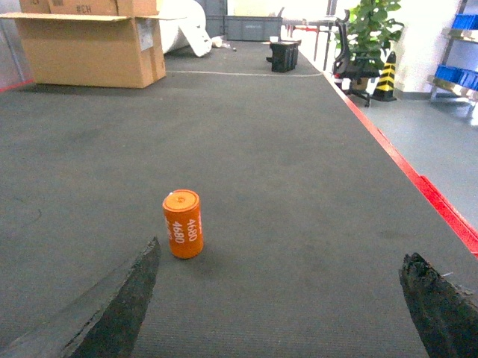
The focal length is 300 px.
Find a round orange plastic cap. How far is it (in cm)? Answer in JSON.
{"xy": [181, 201], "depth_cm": 36.8}
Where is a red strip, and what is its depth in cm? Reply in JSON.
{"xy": [458, 224], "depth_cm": 47.6}
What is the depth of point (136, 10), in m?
1.05
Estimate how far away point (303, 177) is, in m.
0.59
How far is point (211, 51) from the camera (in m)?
2.17
